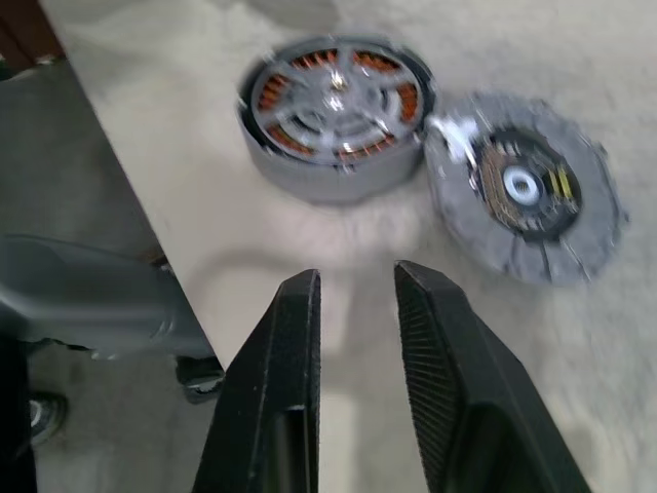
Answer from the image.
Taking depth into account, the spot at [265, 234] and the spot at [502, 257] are 10 cm apart.
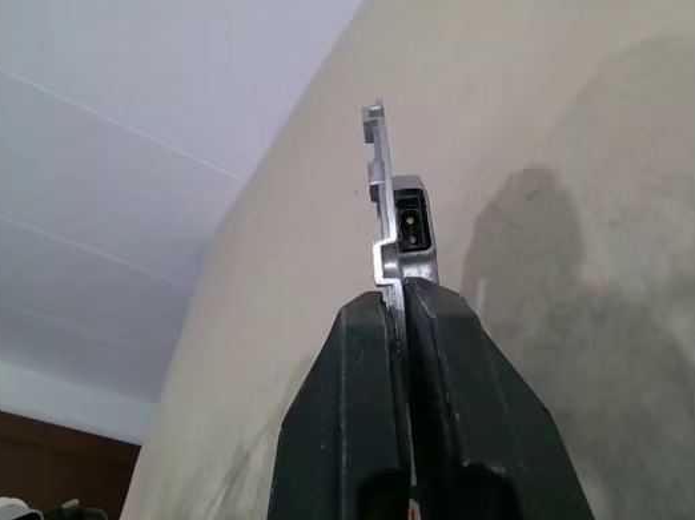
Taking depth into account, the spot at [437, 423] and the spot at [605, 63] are 13 cm apart.
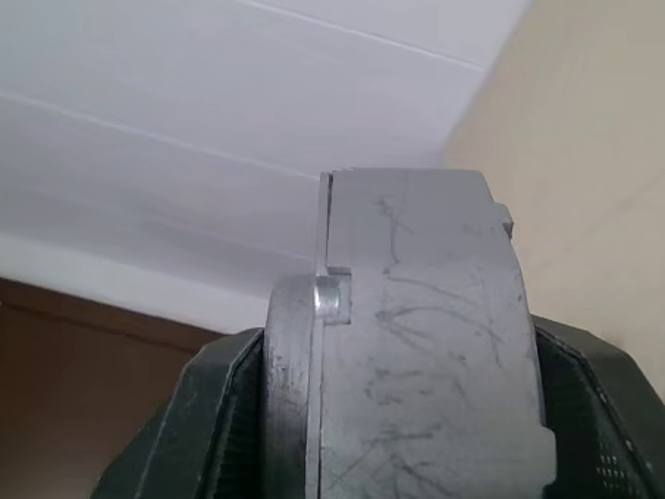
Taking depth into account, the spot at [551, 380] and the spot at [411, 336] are 2 cm apart.
